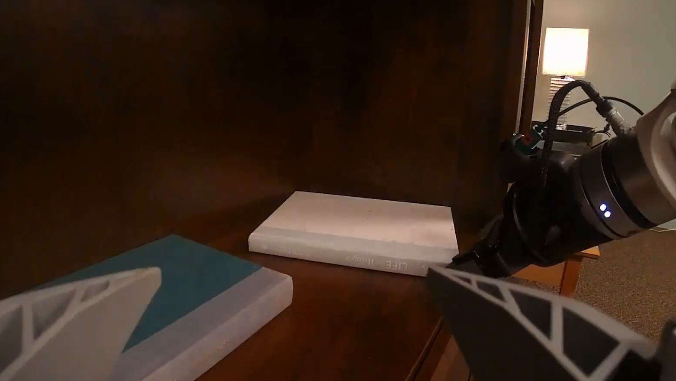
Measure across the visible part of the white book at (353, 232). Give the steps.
Real span ≈ 23.8 cm
Endpoints: (262, 223), (457, 243)
Apparent span = √((457 − 262)² + (243 − 223)²) = 196 px
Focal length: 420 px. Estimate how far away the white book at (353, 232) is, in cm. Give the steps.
Depth = focal length × real span / apparent span = 420 × 23.8 / 196 = 51.0 cm
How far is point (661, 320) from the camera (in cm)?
155.0
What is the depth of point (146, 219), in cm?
43.6
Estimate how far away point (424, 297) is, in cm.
40.9
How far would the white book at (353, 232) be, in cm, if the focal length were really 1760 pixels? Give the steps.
Depth = focal length × real span / apparent span = 1760 × 23.8 / 196 = 213.7 cm
